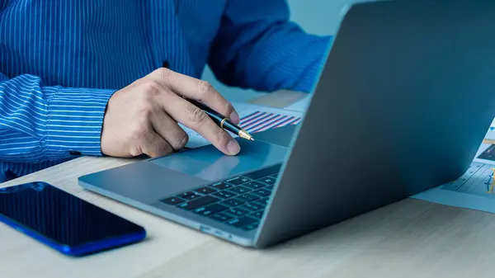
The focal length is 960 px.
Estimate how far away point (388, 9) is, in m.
0.966
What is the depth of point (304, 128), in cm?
97.4
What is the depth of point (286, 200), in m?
1.009
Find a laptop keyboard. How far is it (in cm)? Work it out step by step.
Pixel: (231, 199)
Edge pixels: (162, 201), (271, 190)
Apparent size = sqrt((271 - 162)^2 + (201 - 190)^2) = 110 px
Actual size: about 13.0 cm
Depth = focal length * actual size / apparent size = 960 * 13.0 / 110 = 113.5 cm
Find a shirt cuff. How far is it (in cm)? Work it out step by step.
Pixel: (74, 121)
Edge pixels: (59, 157), (87, 88)
Apparent size = sqrt((87 - 59)^2 + (157 - 88)^2) = 74 px
Actual size: about 11.1 cm
Depth = focal length * actual size / apparent size = 960 * 11.1 / 74 = 144.0 cm
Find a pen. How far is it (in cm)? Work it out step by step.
Pixel: (223, 121)
Edge pixels: (187, 99), (253, 140)
Apparent size = sqrt((253 - 187)^2 + (140 - 99)^2) = 78 px
Actual size: about 11.2 cm
Depth = focal length * actual size / apparent size = 960 * 11.2 / 78 = 137.8 cm
